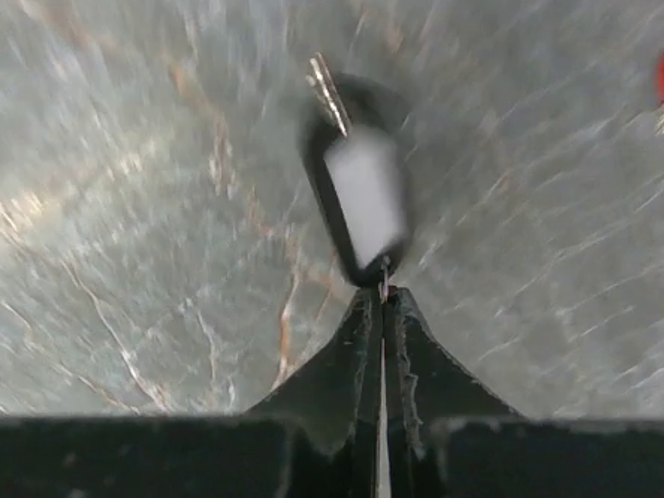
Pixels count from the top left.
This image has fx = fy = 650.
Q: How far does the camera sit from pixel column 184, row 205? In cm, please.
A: 16.7 cm
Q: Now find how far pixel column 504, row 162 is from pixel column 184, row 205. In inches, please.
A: 3.4 in
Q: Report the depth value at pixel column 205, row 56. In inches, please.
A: 6.0 in
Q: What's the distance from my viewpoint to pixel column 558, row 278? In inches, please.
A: 7.5 in
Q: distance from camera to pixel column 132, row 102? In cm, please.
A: 15.5 cm
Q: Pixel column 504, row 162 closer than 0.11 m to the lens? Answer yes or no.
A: No
